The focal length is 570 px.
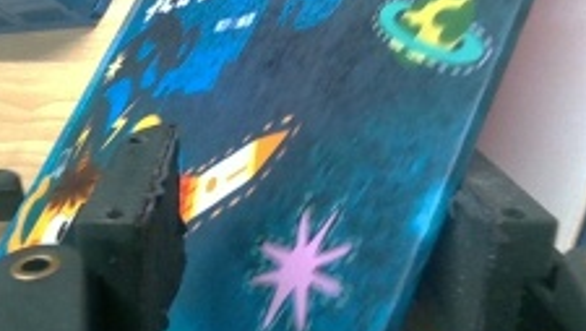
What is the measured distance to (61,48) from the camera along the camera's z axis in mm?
320

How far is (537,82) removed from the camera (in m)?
0.14

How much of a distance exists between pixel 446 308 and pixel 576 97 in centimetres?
7.2

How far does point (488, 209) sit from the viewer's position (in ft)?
0.24

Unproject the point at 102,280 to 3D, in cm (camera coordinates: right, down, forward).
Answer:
(-2.5, 1.5, 7.2)

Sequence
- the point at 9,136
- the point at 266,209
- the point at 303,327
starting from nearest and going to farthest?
the point at 303,327 < the point at 266,209 < the point at 9,136

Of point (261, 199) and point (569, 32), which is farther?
point (569, 32)

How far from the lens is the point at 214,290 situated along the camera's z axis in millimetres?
102

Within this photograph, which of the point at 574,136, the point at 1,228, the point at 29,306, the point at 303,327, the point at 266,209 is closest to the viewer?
the point at 29,306

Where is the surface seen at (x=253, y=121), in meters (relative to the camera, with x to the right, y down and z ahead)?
(-0.010, -0.011, 0.138)

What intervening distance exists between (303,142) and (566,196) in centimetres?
5.7

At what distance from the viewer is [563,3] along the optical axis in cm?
14.3

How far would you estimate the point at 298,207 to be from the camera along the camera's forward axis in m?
0.10

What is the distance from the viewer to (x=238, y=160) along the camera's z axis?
0.13 metres

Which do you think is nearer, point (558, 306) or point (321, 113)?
point (558, 306)

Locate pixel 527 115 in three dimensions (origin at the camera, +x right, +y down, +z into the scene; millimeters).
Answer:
(54, -12, 135)

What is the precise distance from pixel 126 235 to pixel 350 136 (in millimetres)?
43

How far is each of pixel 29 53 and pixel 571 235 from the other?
33.1 cm

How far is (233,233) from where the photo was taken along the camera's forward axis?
11.0cm

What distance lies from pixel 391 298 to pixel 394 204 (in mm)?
14

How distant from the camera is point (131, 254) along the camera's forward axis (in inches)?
2.82

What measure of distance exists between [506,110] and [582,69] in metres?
0.02

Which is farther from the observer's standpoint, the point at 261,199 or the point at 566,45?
the point at 566,45
